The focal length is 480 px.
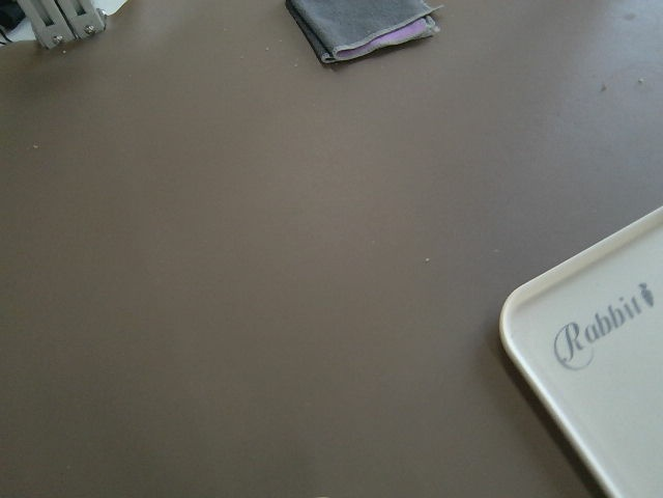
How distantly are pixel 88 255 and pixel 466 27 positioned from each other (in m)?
0.414

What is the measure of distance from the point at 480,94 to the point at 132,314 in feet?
1.148

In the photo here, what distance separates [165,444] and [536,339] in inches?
9.88

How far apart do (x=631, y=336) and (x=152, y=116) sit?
1.408 ft

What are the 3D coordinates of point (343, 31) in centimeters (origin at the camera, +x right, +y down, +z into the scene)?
(1.1, -21.4, 47.6)

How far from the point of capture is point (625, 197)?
375mm

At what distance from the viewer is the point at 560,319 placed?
327mm

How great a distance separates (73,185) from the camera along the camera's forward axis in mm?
412

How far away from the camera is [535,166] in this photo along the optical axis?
39.5 centimetres

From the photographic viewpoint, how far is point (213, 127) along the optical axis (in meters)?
0.436

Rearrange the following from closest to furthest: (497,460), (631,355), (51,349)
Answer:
(497,460) → (631,355) → (51,349)

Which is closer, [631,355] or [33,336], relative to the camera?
[631,355]

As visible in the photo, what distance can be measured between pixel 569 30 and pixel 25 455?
58.0 cm

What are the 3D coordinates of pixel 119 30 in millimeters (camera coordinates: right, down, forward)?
(-229, -233, 515)

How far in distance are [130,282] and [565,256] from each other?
0.325 meters

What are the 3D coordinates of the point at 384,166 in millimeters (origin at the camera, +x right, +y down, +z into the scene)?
(44, -68, 403)

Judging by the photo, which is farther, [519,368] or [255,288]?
[255,288]

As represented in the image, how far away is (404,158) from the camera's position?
40.6cm

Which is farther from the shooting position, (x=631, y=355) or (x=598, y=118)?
(x=598, y=118)

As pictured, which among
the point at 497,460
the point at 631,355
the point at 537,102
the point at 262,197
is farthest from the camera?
the point at 537,102

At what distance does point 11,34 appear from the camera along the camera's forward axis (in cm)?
51.7

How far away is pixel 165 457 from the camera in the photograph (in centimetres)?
30.0

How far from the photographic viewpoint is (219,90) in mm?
460
